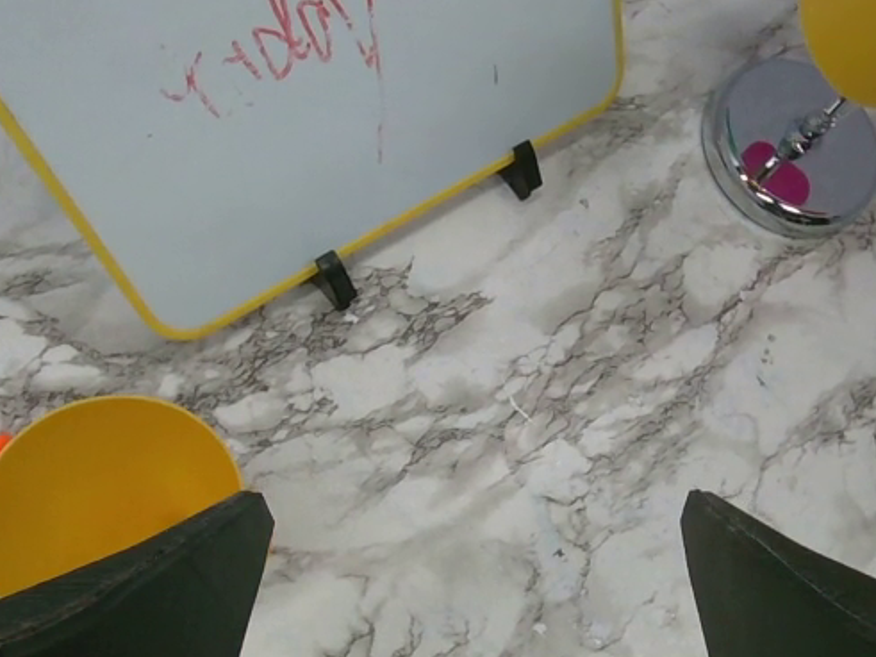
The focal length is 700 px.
The yellow cup at x=106, y=472 is positioned to the gripper's left.
Only counting the approach direction, the yellow cup at x=106, y=472 is forward of the fingertip plane by 8.6cm.
